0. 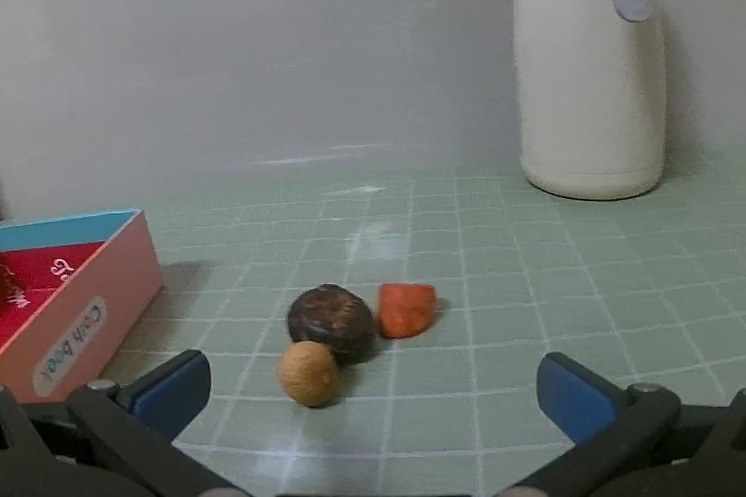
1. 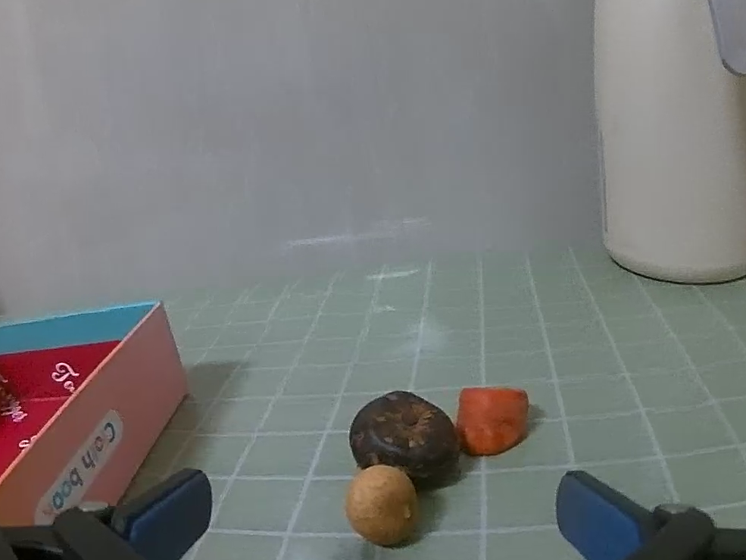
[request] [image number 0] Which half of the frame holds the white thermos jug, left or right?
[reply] Right.
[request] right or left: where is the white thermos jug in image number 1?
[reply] Right.
